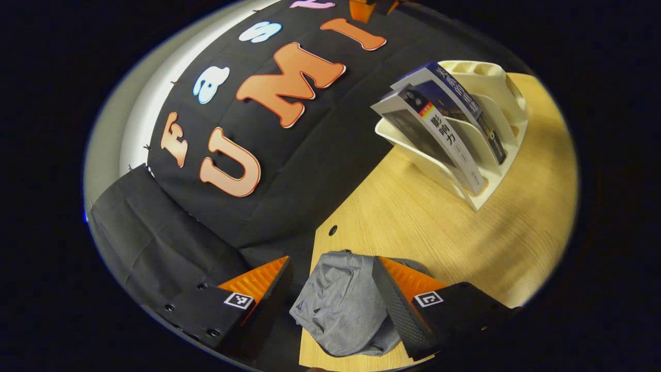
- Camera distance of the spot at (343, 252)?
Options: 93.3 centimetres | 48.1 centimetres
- 48.1 centimetres
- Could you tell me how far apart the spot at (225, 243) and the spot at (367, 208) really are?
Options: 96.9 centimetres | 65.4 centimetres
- 96.9 centimetres
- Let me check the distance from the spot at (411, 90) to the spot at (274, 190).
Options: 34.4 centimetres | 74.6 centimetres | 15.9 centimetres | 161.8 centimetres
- 74.6 centimetres
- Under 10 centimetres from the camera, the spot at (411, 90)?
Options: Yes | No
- No
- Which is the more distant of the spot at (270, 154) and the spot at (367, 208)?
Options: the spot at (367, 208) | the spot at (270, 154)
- the spot at (270, 154)
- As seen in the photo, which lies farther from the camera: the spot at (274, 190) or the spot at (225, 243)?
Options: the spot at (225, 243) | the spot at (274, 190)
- the spot at (225, 243)
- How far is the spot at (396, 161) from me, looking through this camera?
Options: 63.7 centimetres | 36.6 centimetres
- 63.7 centimetres
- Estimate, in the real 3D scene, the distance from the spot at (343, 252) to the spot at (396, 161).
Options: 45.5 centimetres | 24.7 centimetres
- 45.5 centimetres
